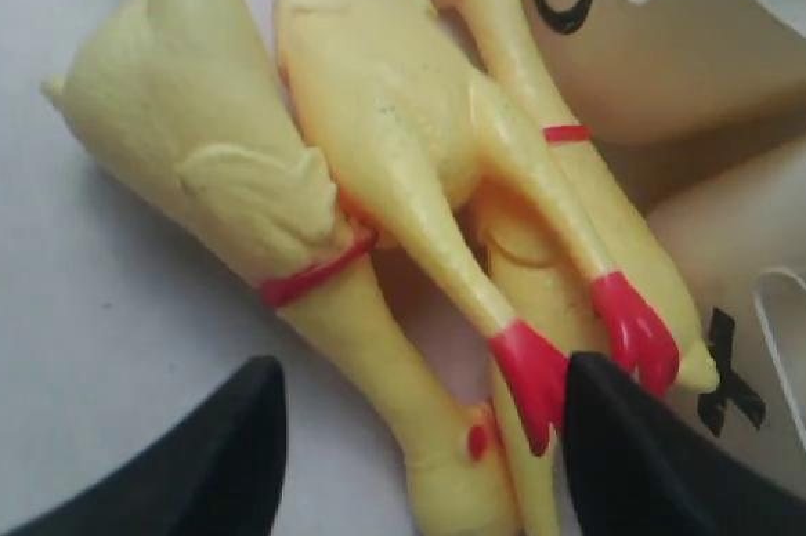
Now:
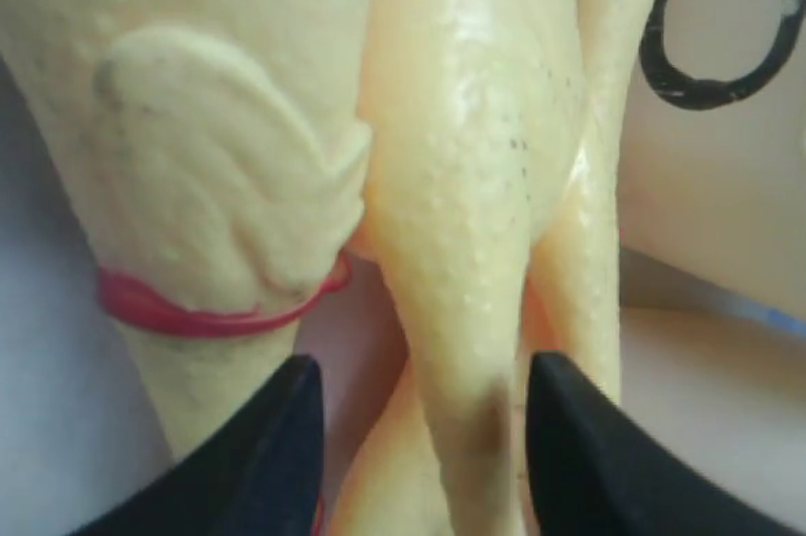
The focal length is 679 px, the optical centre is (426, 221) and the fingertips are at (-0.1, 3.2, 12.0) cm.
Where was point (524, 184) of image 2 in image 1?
[400, 125]
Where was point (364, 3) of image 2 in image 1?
[271, 96]
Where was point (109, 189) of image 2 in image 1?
[223, 237]
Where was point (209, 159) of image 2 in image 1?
[240, 194]
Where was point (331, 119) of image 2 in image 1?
[286, 151]
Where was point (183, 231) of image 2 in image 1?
[256, 236]
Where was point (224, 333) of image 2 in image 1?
[312, 284]
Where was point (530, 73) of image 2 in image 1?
[386, 75]
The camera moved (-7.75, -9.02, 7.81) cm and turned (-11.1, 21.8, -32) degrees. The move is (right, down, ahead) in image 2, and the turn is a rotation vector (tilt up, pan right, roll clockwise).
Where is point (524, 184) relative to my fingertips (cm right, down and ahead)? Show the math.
In image 1: (400, 125)
Lens distortion: small
With the camera's turn undone = (400, 125) rotated by (11.1, -21.8, 32) degrees = (234, -98)
Parallax in x = 234 - 524 = -290 px
Pixels from centre = 234 - 426 = -192 px
Depth = (focal length * move right - pixels from centre * move ahead) / parallax = (679 * (-7.75) - (-192) * 7.81) / (-290) = (-5262.25 - (-1499.52)) / (-290) = -3762.73 / (-290) = 13.0 cm
Right of the camera = (x - centre x) * depth / focal length = (524 - 426) * 13.0 / 679 = 1.9 cm
Down from the camera = (y - centre y) * depth / focal length = (184 - 221) * 13.0 / 679 = -0.7 cm
Offset = (right, down, depth) - fingertips = (1.9, -0.7, 13.0) - (-0.1, 3.2, 12.0) = (2.0, -3.9, 1.0) cm
Would closing now pinch that exact spot? no
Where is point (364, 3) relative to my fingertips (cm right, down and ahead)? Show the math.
In image 1: (271, 96)
Lens distortion: small
With the camera's turn undone = (271, 96) rotated by (11.1, -21.8, 32) degrees = (110, -236)
Parallax in x = 110 - 364 = -254 px
Pixels from centre = 110 - 426 = -316 px
Depth = (focal length * move right - pixels from centre * move ahead) / parallax = (679 * (-7.75) - (-316) * 7.81) / (-254) = (-5262.25 - (-2467.96)) / (-254) = -2794.29 / (-254) = 11.0 cm
Right of the camera = (x - centre x) * depth / focal length = (364 - 426) * 11.0 / 679 = -1.0 cm
Down from the camera = (y - centre y) * depth / focal length = (3 - 221) * 11.0 / 679 = -3.5 cm
Offset = (right, down, depth) - fingertips = (-1.0, -3.5, 11.0) - (-0.1, 3.2, 12.0) = (-0.9, -6.7, -1.0) cm
Would closing now pinch that exact spot? no
